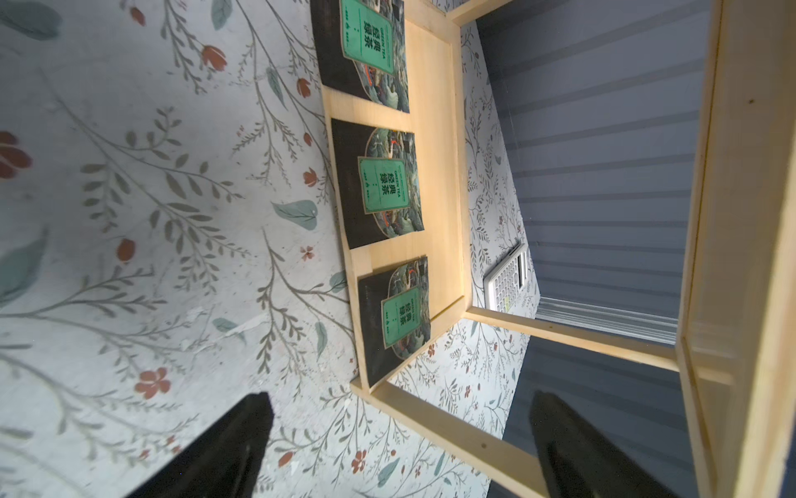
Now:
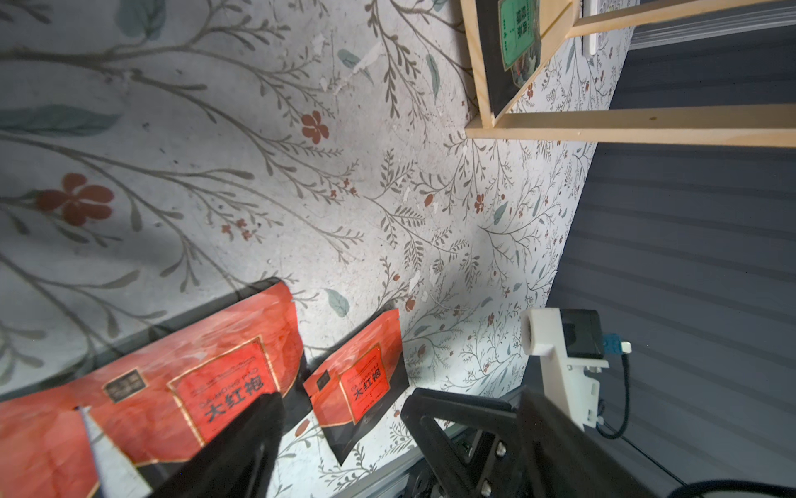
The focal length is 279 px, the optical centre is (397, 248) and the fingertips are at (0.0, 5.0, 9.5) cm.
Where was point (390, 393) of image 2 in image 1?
out of view
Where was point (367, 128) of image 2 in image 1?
[223, 382]
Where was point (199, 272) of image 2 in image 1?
out of view
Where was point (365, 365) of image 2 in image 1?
out of view
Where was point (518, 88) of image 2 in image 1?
[402, 359]
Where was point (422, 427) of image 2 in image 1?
out of view
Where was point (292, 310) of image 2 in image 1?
out of view
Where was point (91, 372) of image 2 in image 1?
out of view
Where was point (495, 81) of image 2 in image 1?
[373, 356]
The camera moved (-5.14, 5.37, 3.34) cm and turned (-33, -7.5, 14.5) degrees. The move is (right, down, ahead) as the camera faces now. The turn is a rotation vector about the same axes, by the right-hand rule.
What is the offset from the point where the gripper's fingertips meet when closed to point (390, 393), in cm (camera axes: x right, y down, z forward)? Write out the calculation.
Match in image 1: out of view, so can't triangulate
Depth ≈ 23.1 cm
Right of the camera ≈ -0.6 cm
Down from the camera ≈ 11.2 cm
Offset = (right, down, depth) − fingertips = (-0.6, 11.2, 23.1) − (0.0, 5.0, 9.5) = (-0.6, 6.2, 13.6) cm
Between the fingers? no
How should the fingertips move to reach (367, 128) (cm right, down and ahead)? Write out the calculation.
Match in image 1: (223, 382)
Lens distortion: small, but non-square pixels can throw off triangulation
Depth ≈ 15.8 cm
Right of the camera ≈ -1.7 cm
Down from the camera ≈ -6.4 cm
Offset = (right, down, depth) − fingertips = (-1.7, -6.4, 15.8) − (0.0, 5.0, 9.5) = (-1.7, -11.4, 6.3) cm
Between the fingers? no
